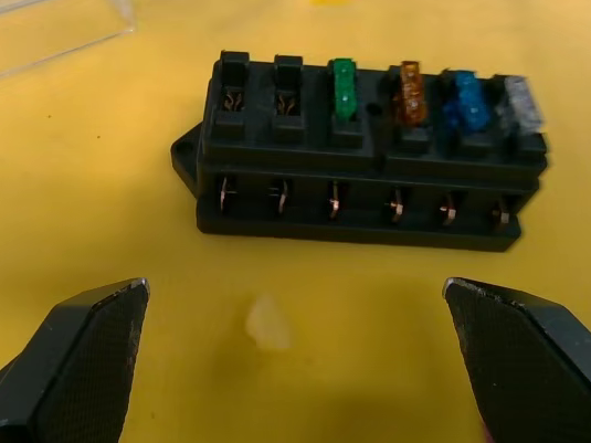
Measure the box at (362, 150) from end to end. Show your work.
Physical size: about 10.1 cm
Edge pixels: (178, 139), (547, 162)
Apparent size = sqrt((547 - 178)^2 + (162 - 139)^2) = 370 px
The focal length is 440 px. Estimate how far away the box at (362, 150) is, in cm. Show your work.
Depth = focal length * physical size / apparent size = 440 * 10.1 / 370 = 12.0 cm
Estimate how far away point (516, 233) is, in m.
0.12
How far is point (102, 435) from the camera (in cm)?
7.3
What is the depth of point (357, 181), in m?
0.11
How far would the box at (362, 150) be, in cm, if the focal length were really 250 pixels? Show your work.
Depth = focal length * physical size / apparent size = 250 * 10.1 / 370 = 6.8 cm
